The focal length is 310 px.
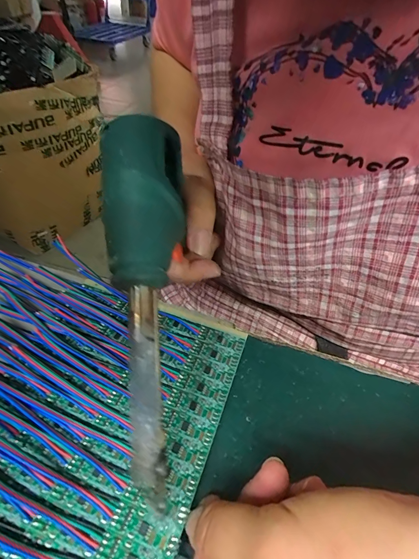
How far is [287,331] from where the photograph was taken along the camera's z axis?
0.279 m

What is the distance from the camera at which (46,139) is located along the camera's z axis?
3.508 ft

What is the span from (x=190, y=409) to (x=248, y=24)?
0.227m

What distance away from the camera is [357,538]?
8.7 cm

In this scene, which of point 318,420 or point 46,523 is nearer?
point 46,523

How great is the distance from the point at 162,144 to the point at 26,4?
2.477 metres

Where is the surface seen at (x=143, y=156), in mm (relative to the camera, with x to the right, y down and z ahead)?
(-32, -60, 149)

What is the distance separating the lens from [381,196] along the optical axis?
0.155 metres

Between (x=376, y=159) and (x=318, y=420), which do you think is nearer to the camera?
(x=376, y=159)

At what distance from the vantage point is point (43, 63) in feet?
3.086

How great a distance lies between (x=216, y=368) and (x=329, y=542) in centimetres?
11.5

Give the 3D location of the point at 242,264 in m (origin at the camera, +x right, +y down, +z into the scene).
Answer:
(0.024, -0.011, 0.223)

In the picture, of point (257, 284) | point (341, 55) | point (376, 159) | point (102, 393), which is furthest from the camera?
point (257, 284)

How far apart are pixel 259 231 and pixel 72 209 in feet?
4.297

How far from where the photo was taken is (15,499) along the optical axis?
0.478ft

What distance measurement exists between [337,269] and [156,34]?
0.298 metres

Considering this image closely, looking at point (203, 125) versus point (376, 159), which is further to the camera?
point (203, 125)

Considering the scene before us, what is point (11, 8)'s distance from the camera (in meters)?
1.603

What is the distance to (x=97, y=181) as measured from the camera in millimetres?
1357

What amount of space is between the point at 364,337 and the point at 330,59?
180mm

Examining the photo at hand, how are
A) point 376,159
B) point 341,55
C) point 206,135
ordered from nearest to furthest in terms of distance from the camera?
1. point 341,55
2. point 376,159
3. point 206,135

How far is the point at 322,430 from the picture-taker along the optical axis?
0.609 ft

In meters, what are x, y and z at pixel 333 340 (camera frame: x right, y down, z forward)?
(0.104, 0.051, 0.258)
